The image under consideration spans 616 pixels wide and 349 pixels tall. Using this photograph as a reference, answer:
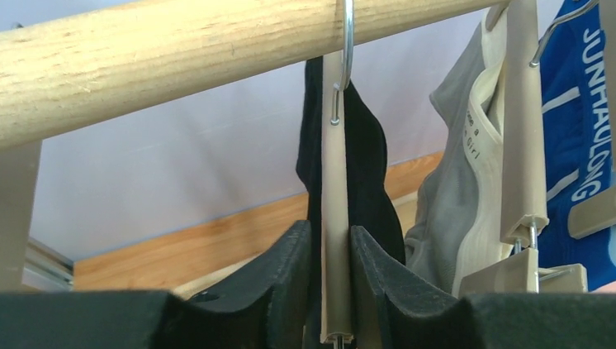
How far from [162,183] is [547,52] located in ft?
1.777

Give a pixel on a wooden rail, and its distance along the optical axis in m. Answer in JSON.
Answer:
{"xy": [135, 48], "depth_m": 0.095}

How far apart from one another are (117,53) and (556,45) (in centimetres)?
38.0

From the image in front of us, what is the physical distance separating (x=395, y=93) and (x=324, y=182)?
1.533ft

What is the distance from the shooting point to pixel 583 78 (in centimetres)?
29.0

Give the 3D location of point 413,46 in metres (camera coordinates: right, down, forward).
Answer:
(0.152, -0.183, 0.509)

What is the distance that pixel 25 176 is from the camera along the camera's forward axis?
0.177 metres

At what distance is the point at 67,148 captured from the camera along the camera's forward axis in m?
0.472

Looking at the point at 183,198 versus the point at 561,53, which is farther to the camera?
the point at 183,198

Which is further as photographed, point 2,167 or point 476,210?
point 476,210

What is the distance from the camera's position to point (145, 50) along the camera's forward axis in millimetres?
95

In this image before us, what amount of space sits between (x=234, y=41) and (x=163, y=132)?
0.437m

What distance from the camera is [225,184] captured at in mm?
631

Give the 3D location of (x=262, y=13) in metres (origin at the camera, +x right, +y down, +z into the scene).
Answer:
(-0.013, -0.044, 0.100)

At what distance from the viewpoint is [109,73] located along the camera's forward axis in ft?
0.310

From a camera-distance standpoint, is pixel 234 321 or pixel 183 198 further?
pixel 183 198

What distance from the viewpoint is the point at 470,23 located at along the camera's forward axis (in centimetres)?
50.4

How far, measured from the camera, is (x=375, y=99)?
22.53 inches
